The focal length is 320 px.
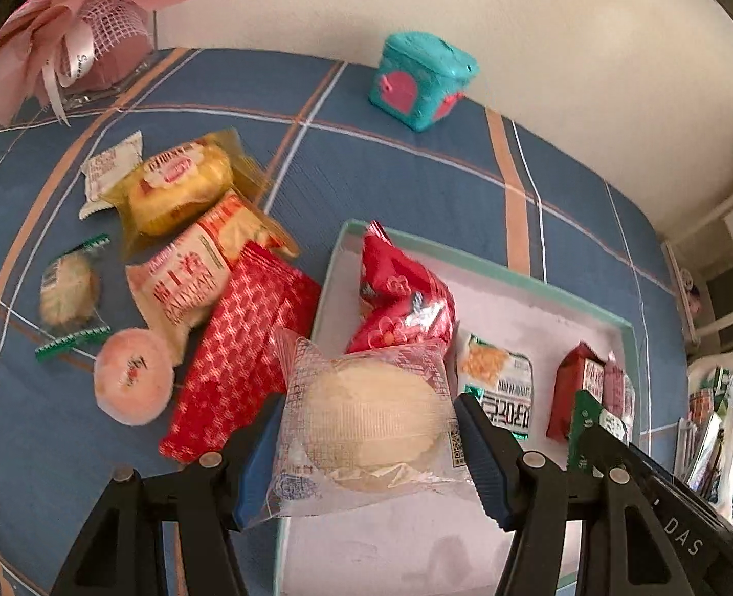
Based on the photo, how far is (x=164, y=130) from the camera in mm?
206

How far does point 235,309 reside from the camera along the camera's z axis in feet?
0.491

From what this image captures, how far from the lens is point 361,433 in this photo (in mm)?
90

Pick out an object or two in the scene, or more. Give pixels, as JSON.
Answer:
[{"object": "clear-wrapped pastry", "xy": [370, 417]}]

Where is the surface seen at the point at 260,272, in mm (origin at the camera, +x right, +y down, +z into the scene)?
(-57, -14, 162)

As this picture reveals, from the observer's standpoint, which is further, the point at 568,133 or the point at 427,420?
the point at 568,133

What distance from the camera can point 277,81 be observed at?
0.262 meters

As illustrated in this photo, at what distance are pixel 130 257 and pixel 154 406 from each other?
0.109m

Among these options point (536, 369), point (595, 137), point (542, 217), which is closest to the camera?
point (536, 369)

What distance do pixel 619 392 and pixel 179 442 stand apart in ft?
0.968

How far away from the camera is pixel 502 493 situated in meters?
0.062

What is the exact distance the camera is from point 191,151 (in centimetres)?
15.8

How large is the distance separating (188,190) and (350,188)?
11.4 centimetres

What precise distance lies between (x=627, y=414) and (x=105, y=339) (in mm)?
372

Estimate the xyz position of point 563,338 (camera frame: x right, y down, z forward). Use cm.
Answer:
(16.7, 3.2, 22.6)

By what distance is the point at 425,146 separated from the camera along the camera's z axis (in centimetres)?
26.6

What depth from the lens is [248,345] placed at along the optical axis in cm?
14.9

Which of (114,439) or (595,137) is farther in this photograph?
(595,137)
